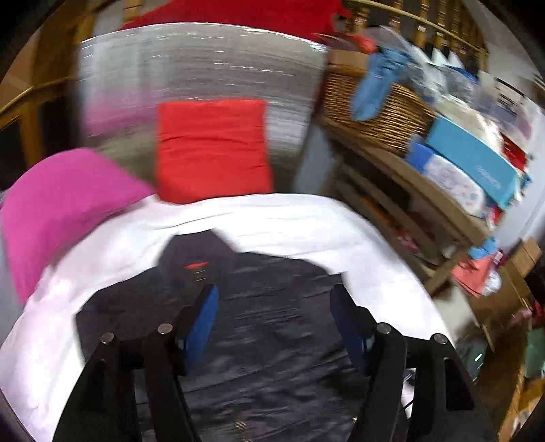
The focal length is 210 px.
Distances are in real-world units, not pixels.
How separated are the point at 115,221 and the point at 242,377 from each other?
0.411 meters

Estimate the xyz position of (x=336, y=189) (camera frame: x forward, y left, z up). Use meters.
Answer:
(1.080, -0.349, 0.240)

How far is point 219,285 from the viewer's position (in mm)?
370

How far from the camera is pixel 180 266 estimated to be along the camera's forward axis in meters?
0.376

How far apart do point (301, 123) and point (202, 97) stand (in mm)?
423

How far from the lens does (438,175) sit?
418mm

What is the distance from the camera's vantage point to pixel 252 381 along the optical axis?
9.45 inches

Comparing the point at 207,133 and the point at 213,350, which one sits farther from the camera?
the point at 207,133

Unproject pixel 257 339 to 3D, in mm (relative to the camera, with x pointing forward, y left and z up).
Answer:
(287, 22, -160)

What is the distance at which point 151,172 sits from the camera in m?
0.738

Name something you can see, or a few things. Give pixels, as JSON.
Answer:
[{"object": "pink pillow", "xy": [65, 204]}]

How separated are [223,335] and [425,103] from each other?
743 mm

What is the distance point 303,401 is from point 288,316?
0.483ft

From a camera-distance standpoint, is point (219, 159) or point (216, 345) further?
point (219, 159)

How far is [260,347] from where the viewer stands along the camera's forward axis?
275mm

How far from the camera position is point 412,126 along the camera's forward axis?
460 mm

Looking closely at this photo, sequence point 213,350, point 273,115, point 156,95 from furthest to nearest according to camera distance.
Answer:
point 273,115 > point 156,95 > point 213,350

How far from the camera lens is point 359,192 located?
1051 mm
